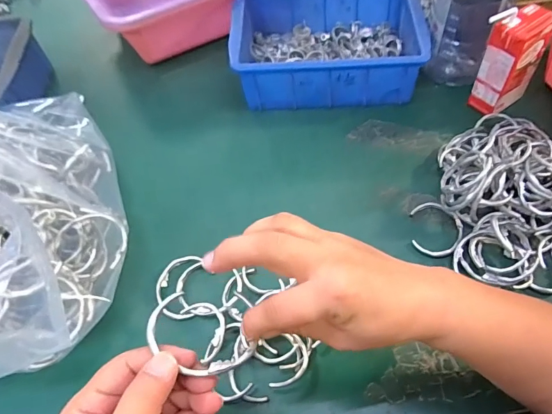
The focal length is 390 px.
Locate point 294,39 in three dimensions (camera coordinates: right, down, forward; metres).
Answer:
(0.032, -0.239, 0.591)

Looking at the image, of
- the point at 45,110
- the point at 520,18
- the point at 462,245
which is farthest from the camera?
the point at 45,110

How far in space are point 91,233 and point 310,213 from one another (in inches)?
9.41

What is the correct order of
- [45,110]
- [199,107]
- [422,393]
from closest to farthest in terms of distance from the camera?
[422,393]
[45,110]
[199,107]

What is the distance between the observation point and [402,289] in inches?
8.59

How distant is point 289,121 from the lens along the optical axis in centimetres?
52.1

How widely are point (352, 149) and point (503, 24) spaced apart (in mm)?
208

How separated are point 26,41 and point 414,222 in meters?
0.55

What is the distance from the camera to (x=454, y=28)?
0.48m

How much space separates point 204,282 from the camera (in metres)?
0.41

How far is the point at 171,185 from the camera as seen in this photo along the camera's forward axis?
0.49 m

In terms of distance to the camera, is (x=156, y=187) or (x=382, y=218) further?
(x=156, y=187)

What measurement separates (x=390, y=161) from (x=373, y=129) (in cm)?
5.7

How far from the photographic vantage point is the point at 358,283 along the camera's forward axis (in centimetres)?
20.8

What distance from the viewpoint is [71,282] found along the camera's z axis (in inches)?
14.14

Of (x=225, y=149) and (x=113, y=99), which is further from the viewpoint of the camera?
(x=113, y=99)

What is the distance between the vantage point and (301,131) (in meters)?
0.51

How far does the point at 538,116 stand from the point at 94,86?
61.5 cm

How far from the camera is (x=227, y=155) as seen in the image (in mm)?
505

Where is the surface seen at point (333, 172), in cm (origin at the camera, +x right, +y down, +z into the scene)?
(7.1, -4.0, 46.5)

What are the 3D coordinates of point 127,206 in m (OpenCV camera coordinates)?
(-0.167, 0.003, 0.467)

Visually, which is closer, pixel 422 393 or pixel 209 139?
pixel 422 393

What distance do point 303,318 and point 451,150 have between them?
32.7cm
